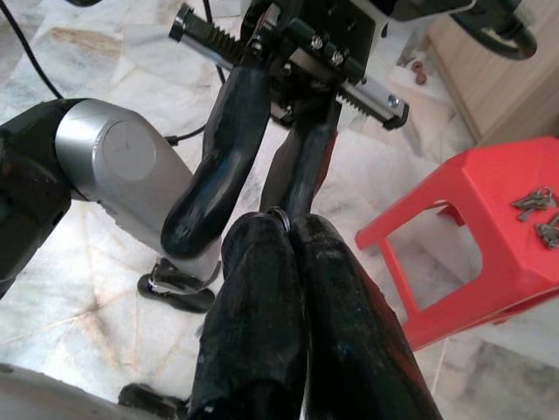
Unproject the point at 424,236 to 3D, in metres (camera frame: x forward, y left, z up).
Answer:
(1.021, -0.419, -0.090)

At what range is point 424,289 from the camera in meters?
0.950

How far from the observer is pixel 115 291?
85.1 cm

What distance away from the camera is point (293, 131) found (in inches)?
6.78

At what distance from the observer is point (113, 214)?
32.0 centimetres

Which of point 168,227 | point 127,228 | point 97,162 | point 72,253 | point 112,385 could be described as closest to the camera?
point 168,227

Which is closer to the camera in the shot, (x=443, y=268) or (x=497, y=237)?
(x=497, y=237)

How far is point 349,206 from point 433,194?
1.176ft

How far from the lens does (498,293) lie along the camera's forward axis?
1.942 ft

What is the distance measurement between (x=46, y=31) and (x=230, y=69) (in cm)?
148.4

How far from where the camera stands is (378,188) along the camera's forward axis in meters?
1.084

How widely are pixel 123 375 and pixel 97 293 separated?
203 millimetres

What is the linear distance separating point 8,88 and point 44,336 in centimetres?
85.2

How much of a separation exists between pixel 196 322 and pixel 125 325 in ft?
0.535

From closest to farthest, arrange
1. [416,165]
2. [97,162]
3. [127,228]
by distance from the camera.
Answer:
[97,162], [127,228], [416,165]

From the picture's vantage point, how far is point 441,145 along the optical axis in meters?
1.201

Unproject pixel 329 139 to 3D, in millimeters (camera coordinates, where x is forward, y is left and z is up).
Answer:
(164, -23, 31)

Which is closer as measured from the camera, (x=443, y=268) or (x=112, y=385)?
(x=112, y=385)

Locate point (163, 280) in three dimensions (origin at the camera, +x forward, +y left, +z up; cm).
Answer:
(54.0, 17.8, -11.5)

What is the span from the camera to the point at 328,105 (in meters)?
0.163

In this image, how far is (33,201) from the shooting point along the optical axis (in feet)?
0.820

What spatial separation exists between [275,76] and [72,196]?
0.765ft
